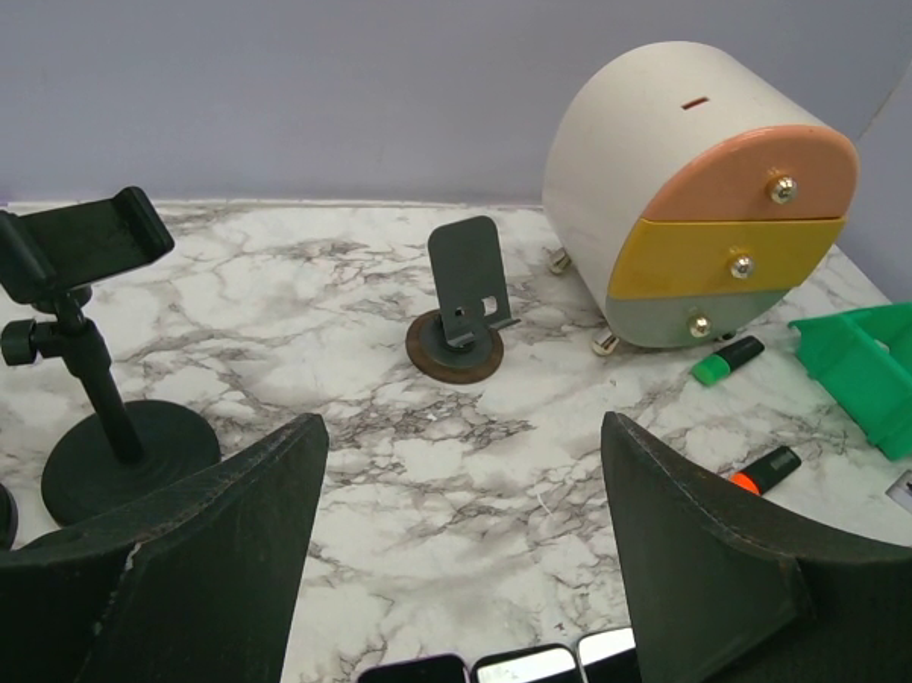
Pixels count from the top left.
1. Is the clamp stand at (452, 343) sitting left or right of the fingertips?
Left.
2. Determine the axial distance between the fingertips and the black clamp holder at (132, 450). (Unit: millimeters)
128 mm.
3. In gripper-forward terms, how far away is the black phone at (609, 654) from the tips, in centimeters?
1.8 cm.
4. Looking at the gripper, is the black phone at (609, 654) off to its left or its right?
Right.
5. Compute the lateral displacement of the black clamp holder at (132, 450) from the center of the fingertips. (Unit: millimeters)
Left 240 mm.
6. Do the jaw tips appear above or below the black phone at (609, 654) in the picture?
Above.
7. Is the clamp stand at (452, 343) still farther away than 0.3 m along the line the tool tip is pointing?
Nope.
